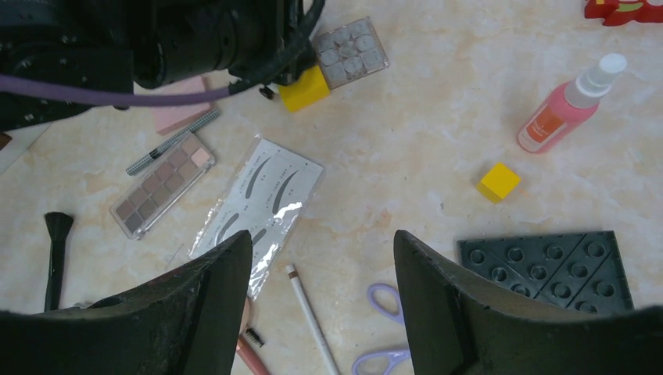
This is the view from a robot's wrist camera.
> Quick one: depth of the yellow block near 309,90? Use millimeters. A rough figure will do.
Roughly 362 millimetres.
> Could you tell me how far to the left or right the yellow block near 309,90 is from the fingers? Use millimeters. A rough figure will do.
Left: 19 millimetres.
